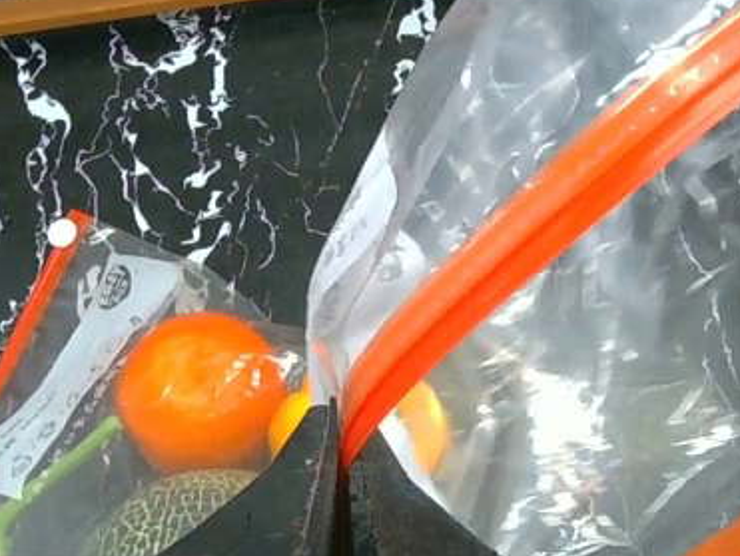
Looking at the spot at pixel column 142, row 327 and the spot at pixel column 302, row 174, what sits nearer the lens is the spot at pixel column 142, row 327.
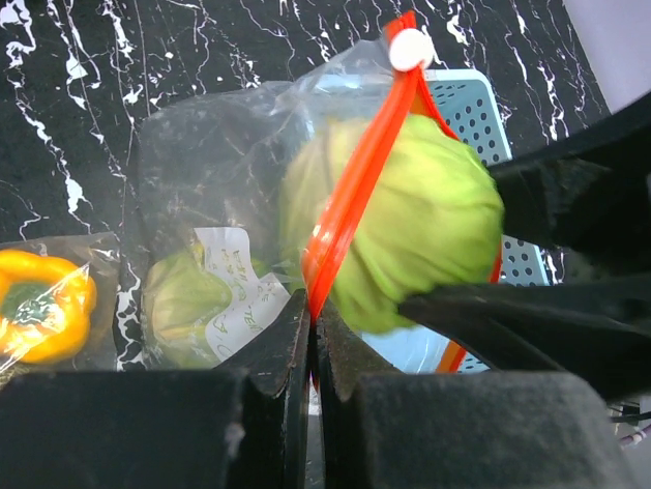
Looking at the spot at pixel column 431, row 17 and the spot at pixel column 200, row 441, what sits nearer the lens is the spot at pixel column 200, row 441.
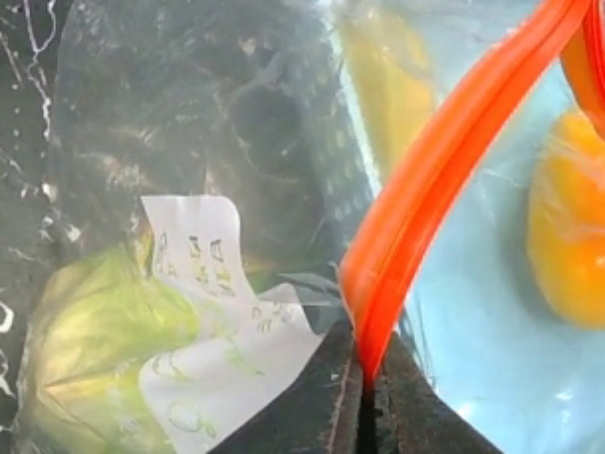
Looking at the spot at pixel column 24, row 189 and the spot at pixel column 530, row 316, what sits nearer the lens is the spot at pixel column 24, row 189.
